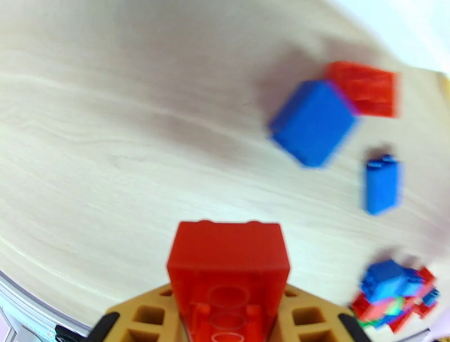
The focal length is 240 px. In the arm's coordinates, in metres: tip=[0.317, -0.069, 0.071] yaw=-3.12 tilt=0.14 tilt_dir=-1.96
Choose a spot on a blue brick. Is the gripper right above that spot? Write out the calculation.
Blue brick: at (311, 125)
Where the gripper would land: (223, 209)
Gap right in the image ≈ 0.044 m
Gap up in the image ≈ 0.062 m
Image right, in the arm's axes = (cos(yaw), sin(yaw)) = (cos(-3.12), sin(-3.12)) = (-1.000, -0.022)
Image up, in the arm's axes = (-sin(yaw), cos(yaw)) = (0.022, -1.000)
Move = gap right × image right + gap up × image up = 0.044 × (-1.000, -0.022) + 0.062 × (0.022, -1.000) = (-0.043, -0.063) m
New position = tip + move = (0.317, -0.069) + (-0.043, -0.063) = (0.274, -0.132) m
Distance to move = √((-0.043)² + (-0.063)²) = 0.076 m
Lined up (within 0.02 m)? 0.076 ≥ 0.02, so no
